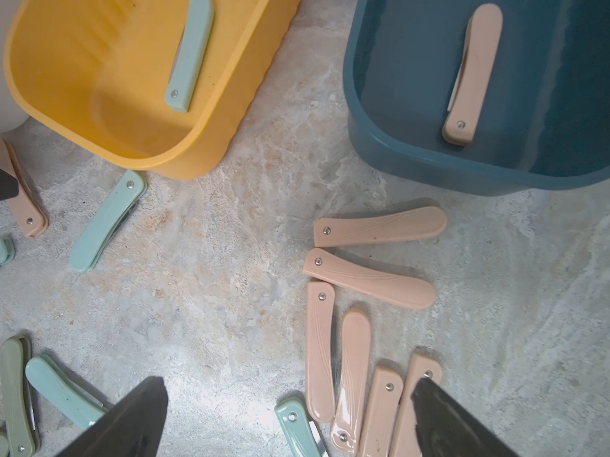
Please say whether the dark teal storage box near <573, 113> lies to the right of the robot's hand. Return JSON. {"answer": true}
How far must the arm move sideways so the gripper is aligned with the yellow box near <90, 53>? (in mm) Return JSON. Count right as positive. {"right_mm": -175}
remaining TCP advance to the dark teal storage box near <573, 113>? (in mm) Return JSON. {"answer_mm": 131}
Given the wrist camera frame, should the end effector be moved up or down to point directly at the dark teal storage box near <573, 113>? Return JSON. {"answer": "up"}
